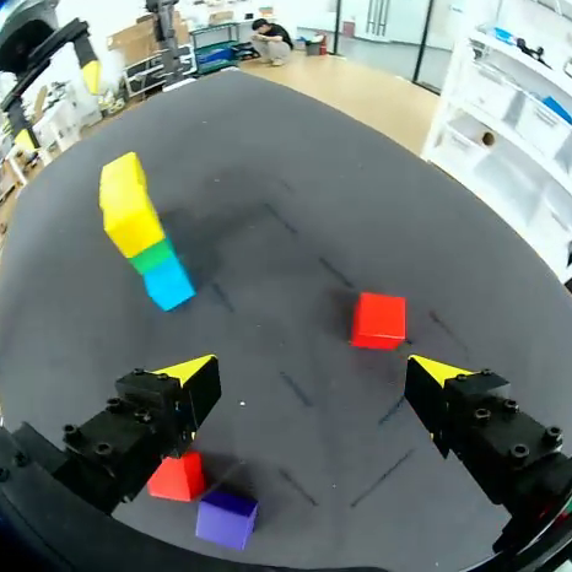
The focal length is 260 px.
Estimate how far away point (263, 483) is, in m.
0.124
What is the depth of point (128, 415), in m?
0.049
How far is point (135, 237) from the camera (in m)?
0.131
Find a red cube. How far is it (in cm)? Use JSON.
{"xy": [379, 322], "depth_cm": 16.1}
